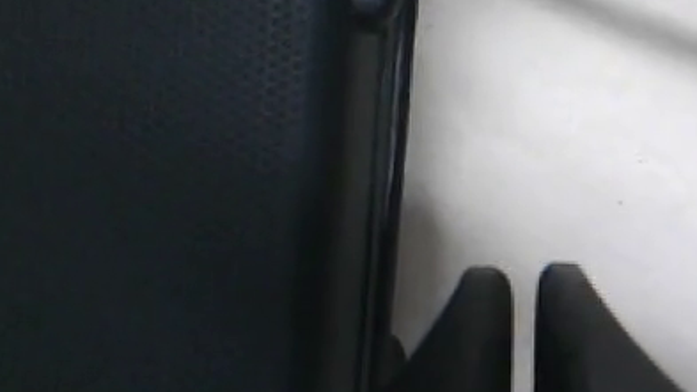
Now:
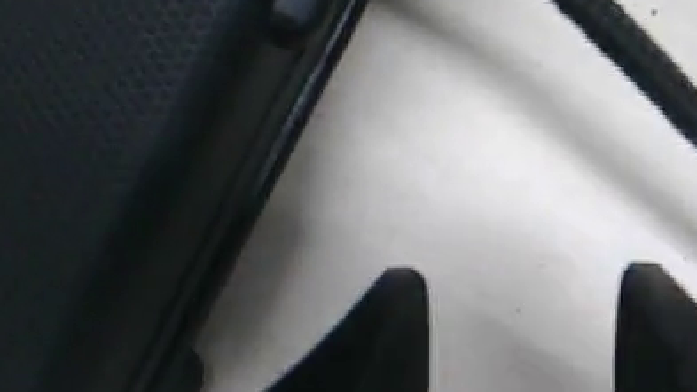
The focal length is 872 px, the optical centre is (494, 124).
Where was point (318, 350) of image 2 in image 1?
on the gripper
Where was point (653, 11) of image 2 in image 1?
out of view
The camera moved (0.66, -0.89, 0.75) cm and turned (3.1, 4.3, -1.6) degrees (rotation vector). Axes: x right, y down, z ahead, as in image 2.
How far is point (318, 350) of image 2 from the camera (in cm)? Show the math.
Match in image 1: it moves with the camera, so can't triangulate
Depth: about 9.2 cm
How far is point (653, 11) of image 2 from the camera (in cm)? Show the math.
Match in image 1: out of view, so can't triangulate
Depth: about 18.7 cm
